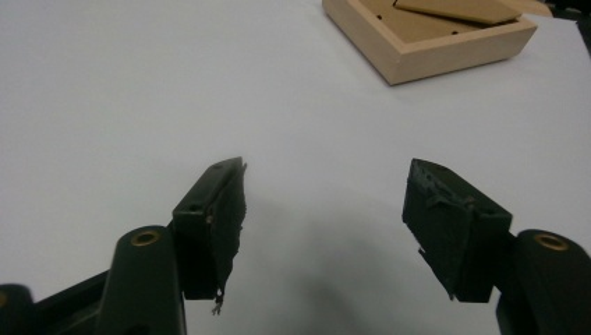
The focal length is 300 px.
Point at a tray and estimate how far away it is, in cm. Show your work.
Location: (445, 59)
Endpoints: (351, 42), (526, 42)
Span in the image = 526 - 351 = 175 px
Actual span ≈ 13.2 cm
Distance = focal length × actual span / span in the image = 300 × 13.2 / 175 = 22.6 cm
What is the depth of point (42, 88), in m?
0.206
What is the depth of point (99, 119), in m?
0.191
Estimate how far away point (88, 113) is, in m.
0.193
